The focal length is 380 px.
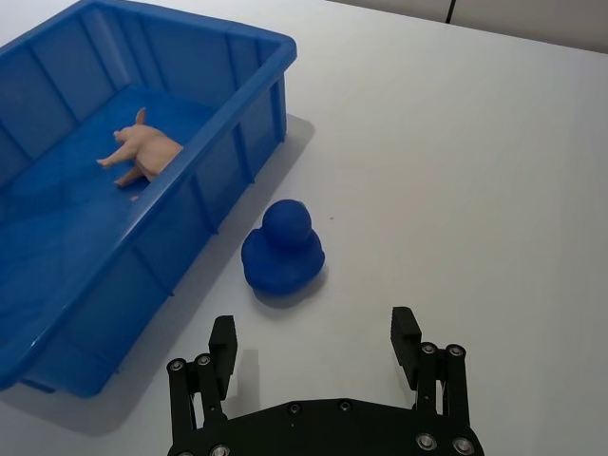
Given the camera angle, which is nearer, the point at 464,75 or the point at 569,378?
the point at 569,378

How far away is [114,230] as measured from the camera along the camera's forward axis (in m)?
0.16

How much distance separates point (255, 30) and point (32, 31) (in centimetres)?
15.3

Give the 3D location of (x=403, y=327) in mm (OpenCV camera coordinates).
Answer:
(43, 42, 159)

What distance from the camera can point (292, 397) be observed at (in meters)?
0.18

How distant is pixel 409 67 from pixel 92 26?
0.877 ft

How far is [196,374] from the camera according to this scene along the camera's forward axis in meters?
0.14

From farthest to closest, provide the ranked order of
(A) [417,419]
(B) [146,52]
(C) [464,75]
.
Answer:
(C) [464,75] > (B) [146,52] > (A) [417,419]

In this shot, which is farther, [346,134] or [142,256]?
[346,134]

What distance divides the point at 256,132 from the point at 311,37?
7.50 inches

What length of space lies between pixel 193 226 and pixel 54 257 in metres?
0.09

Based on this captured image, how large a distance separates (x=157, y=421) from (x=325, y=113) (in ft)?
0.81

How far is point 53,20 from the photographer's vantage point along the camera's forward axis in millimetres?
263

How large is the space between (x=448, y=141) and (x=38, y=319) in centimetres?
27.9

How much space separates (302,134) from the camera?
297mm

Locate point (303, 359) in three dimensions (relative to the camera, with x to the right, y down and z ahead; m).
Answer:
(0.001, 0.069, 0.196)

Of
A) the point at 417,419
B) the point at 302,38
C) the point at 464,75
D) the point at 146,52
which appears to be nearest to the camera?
the point at 417,419

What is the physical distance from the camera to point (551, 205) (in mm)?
251

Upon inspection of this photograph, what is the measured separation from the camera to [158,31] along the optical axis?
0.28 metres

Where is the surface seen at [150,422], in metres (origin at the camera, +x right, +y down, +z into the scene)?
(-0.073, 0.094, 0.179)

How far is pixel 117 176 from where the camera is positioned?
26.8 cm

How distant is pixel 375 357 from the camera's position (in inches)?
7.70
